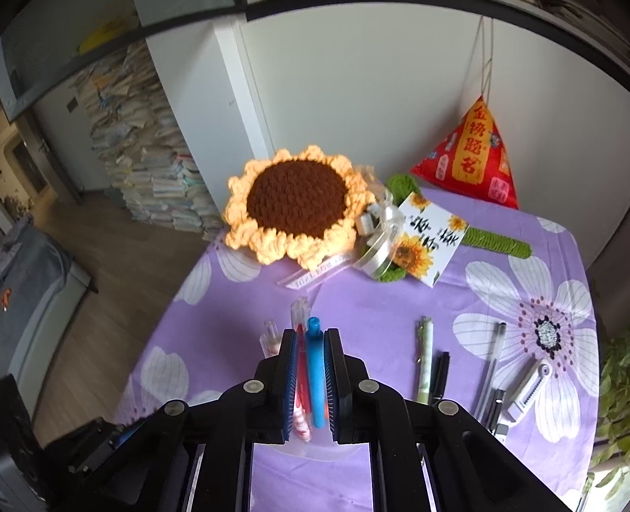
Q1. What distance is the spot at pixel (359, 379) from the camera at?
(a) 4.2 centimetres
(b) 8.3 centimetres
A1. b

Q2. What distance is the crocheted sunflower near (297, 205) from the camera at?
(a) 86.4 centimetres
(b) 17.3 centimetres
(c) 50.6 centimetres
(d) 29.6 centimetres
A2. d

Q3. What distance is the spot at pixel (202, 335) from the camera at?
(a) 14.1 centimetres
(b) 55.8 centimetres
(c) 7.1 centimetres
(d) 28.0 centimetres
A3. d

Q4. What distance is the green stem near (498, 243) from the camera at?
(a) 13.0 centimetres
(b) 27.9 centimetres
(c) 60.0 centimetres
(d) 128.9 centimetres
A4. b

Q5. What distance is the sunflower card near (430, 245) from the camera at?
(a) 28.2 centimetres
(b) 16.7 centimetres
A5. a

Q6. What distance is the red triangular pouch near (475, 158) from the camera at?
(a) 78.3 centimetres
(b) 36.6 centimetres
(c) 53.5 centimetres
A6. b

